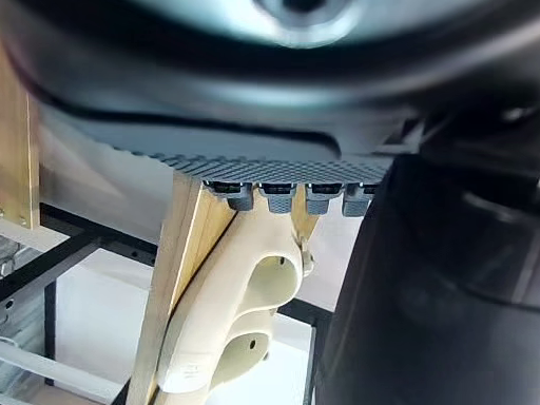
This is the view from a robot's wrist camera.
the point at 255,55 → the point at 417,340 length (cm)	4.9
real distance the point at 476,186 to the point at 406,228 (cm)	1.2
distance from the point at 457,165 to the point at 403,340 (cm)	3.0
